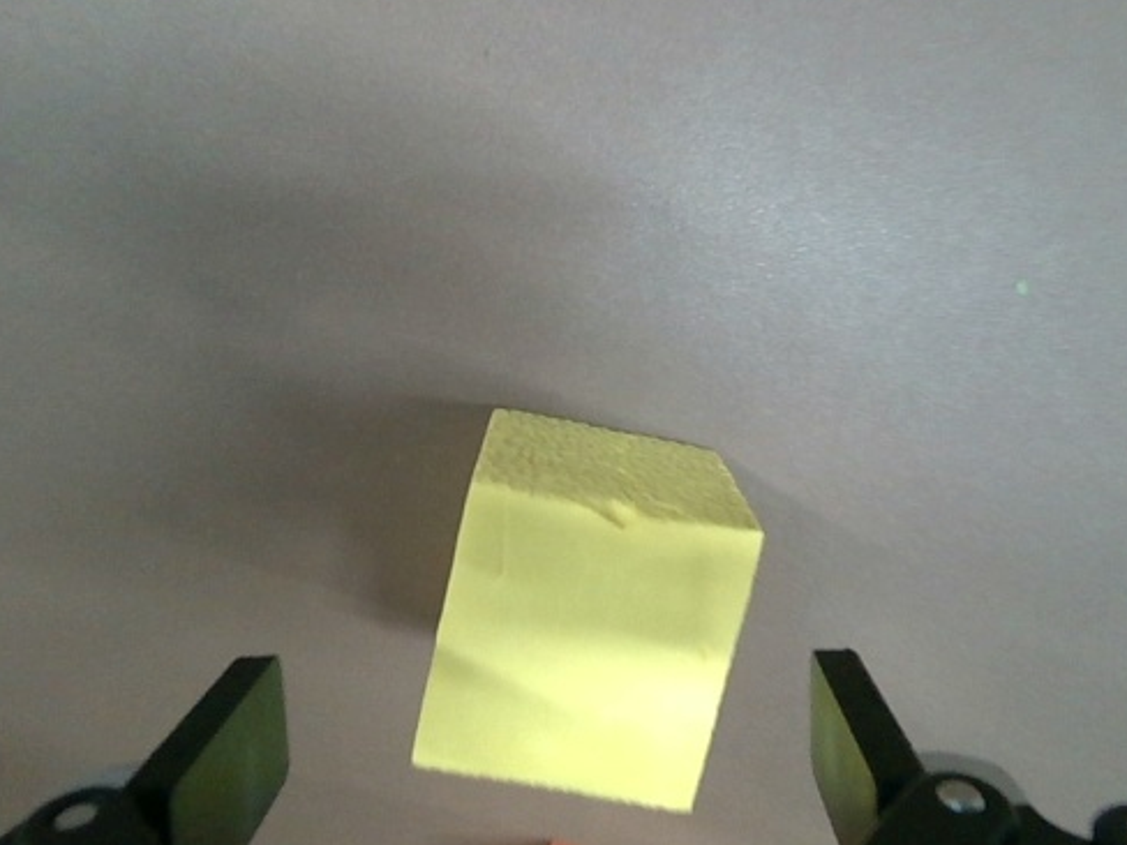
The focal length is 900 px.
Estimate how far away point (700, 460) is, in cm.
21.7
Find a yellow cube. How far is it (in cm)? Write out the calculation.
Pixel: (610, 543)
Edges: (448, 583), (733, 643)
Apparent size = sqrt((733 - 448)**2 + (643 - 583)**2) = 291 px
Real size ~ 5.6 cm
Distance = focal length * real size / apparent size = 900 * 5.6 / 291 = 17.3 cm
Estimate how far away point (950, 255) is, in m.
0.223
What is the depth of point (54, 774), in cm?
23.7
